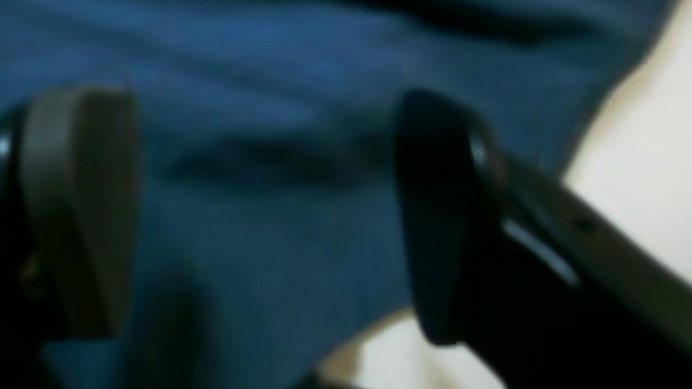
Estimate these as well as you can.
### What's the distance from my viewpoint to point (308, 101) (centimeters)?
Depth: 15.0 centimeters.

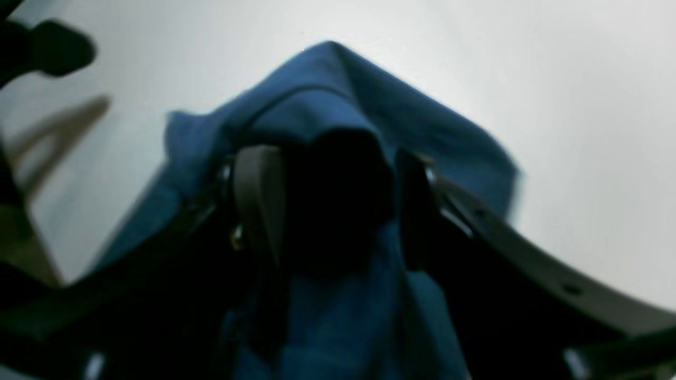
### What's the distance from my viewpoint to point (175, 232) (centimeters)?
Depth: 7.0 centimeters.

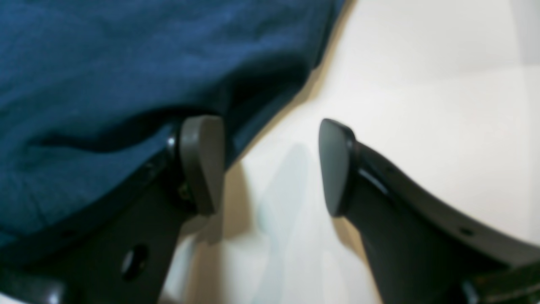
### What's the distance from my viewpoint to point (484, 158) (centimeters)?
Depth: 13.1 centimeters.

